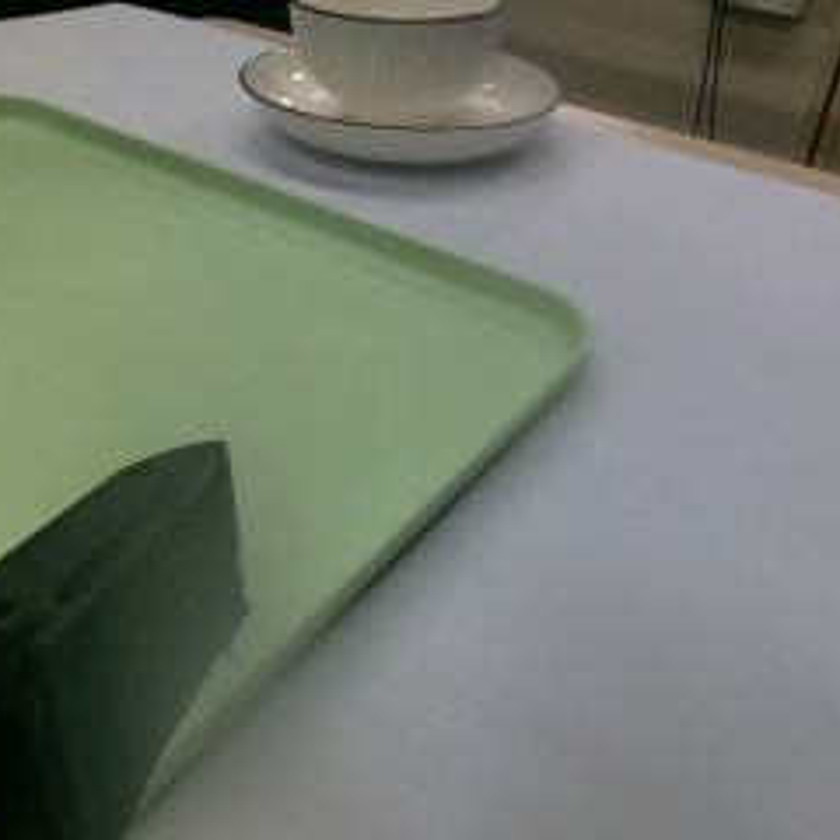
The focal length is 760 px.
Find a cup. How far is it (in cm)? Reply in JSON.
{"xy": [397, 54], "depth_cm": 37.4}
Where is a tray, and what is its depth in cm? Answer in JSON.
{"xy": [75, 306], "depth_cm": 26.9}
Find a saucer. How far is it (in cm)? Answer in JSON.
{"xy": [533, 92], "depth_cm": 44.6}
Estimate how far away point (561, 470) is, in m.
0.23
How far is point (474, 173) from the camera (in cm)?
40.6
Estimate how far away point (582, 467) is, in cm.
23.2
